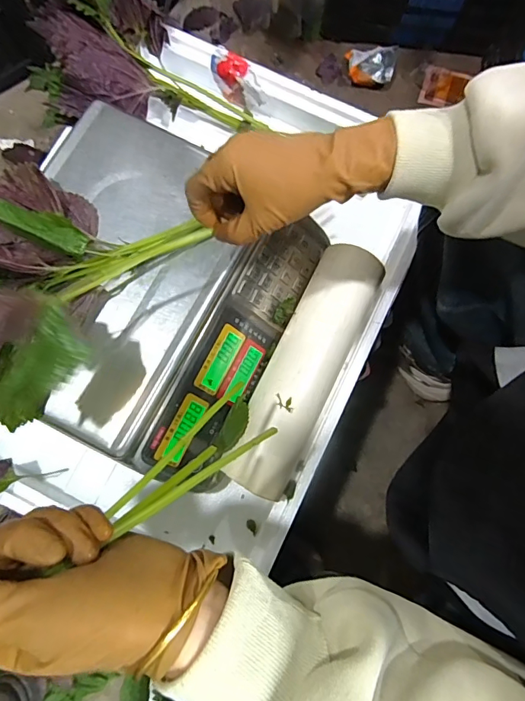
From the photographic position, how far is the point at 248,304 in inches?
19.38

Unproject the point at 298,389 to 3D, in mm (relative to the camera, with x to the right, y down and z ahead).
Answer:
(36, 40, 457)

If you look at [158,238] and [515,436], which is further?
[158,238]

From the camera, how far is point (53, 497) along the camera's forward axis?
1.603ft

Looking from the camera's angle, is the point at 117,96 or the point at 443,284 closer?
the point at 443,284

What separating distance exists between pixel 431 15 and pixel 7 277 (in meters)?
0.931

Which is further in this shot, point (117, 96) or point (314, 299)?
point (117, 96)

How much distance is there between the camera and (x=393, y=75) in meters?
0.919

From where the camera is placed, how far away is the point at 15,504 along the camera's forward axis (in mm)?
471

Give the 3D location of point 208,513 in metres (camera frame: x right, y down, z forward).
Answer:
(-0.063, 0.188, 0.519)

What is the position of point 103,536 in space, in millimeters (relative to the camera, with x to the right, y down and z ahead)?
(-80, 93, 226)

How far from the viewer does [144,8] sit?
1.777ft

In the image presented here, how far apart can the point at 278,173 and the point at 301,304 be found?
0.622 feet

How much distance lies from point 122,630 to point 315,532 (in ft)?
1.903

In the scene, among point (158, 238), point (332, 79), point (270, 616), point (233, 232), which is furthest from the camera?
point (332, 79)

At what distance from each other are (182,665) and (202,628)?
0.053 feet

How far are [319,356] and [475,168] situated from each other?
229mm

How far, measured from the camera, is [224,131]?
619 millimetres

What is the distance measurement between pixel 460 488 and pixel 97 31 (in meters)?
0.633

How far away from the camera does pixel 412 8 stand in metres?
0.864

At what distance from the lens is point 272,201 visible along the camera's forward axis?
325 mm

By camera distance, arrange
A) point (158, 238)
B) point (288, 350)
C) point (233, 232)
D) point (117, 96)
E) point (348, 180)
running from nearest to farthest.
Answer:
1. point (348, 180)
2. point (233, 232)
3. point (158, 238)
4. point (288, 350)
5. point (117, 96)

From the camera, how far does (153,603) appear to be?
0.205 m
